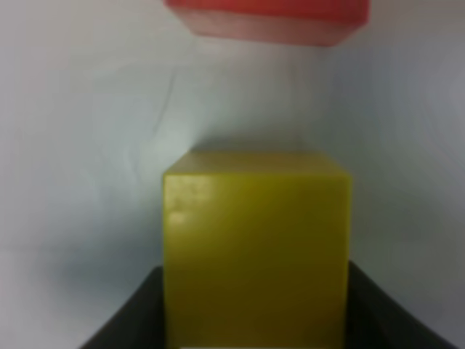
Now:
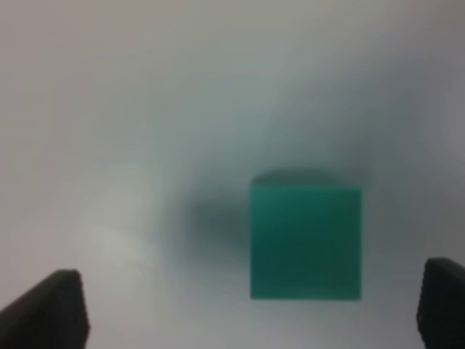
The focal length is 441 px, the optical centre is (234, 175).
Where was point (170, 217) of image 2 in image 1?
out of view
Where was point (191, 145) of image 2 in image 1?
out of view
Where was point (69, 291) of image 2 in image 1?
on the gripper
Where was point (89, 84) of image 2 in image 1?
out of view
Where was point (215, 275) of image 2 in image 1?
out of view
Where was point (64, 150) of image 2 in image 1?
out of view
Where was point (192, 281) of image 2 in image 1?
out of view
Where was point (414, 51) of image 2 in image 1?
out of view
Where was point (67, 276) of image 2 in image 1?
on the gripper
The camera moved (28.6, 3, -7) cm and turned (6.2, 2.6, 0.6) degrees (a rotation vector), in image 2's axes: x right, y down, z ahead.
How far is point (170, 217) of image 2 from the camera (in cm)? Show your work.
Same point in image 1: out of view, so can't triangulate
Depth: about 18.4 cm
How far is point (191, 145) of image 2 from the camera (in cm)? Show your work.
Same point in image 1: out of view, so can't triangulate
Depth: about 18.3 cm
